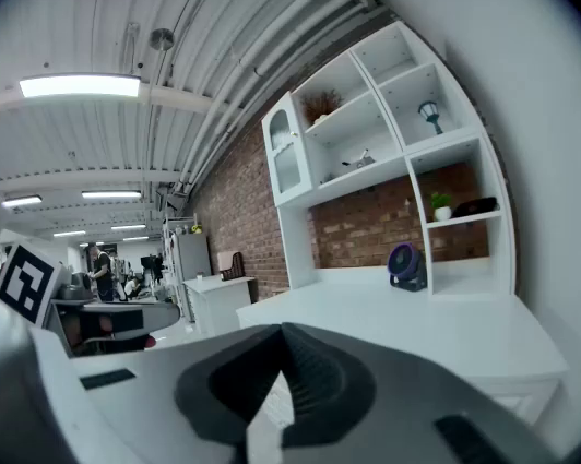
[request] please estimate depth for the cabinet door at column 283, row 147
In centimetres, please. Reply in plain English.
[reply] It's 90 centimetres away.
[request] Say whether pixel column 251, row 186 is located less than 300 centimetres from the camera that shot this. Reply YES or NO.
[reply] YES
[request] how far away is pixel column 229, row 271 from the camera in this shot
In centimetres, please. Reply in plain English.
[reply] 178 centimetres or so.
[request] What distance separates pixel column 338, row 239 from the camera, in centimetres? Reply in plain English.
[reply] About 105 centimetres.
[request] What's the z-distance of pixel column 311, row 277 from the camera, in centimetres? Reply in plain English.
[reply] 106 centimetres, roughly.
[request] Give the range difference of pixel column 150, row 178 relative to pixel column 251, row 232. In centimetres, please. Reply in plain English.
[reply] Pixel column 150, row 178 is farther by 79 centimetres.
